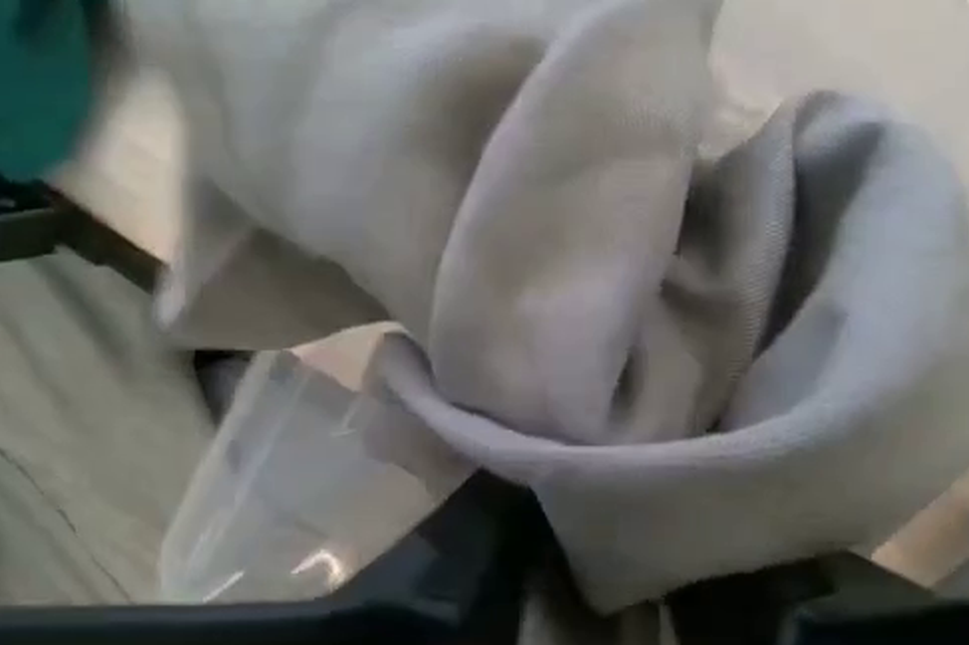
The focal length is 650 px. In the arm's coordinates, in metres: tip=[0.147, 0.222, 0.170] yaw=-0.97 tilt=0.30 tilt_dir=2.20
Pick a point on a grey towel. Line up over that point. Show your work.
Grey towel: pixel (695, 349)
Where the gripper would land: (594, 471)
Gap right in the image: about 0.014 m
Gap up in the image: about 0.026 m
Image right, in the arm's axes = (cos(yaw), sin(yaw)) = (cos(-0.97), sin(-0.97)) = (0.565, -0.825)
Image up, in the arm's axes = (-sin(yaw), cos(yaw)) = (0.825, 0.565)
Move = gap right * image right + gap up * image up = 0.014 * (0.565, -0.825) + 0.026 * (0.825, 0.565) = (0.029, 0.003) m
Target = tip + move = (0.147, 0.222) + (0.029, 0.003) = (0.176, 0.225) m
Length of the move = sqrt(0.029^2 + 0.003^2) = 0.029 m
Lined up before moving (within 0.02 m)? 0.029 >= 0.02, so no
